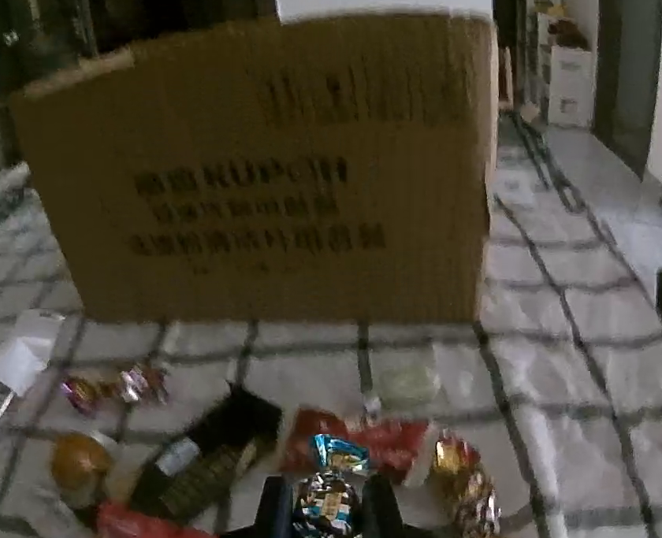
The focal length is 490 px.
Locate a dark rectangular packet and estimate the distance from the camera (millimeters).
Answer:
[210,455], 180 millimeters

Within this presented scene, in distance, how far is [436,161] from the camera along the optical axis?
0.644ft

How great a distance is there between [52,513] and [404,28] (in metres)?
0.235

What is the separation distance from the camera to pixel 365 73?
180 mm

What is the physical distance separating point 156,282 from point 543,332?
20.8 cm

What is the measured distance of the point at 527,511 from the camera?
0.481 ft

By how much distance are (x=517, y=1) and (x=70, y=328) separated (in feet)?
13.655

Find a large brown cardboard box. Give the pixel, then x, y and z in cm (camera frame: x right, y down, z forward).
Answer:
(273, 172), at (-2.5, -4.3, 21.0)

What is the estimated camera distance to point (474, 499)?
144 mm

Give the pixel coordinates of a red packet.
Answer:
[367, 439]

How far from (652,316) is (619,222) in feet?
6.495

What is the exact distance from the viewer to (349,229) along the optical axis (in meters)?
0.222

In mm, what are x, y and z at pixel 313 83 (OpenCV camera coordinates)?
(-7, -75, 185)

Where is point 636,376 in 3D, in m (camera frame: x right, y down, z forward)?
(0.150, 0.046, 0.200)

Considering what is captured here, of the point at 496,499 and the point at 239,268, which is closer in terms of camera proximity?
the point at 496,499

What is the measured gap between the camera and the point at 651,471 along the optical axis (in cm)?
15.5

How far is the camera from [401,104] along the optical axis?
0.185m

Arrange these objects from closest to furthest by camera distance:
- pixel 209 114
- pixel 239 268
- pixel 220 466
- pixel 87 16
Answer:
pixel 220 466 → pixel 209 114 → pixel 239 268 → pixel 87 16

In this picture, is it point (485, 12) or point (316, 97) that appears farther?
point (485, 12)

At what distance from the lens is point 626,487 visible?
152 mm
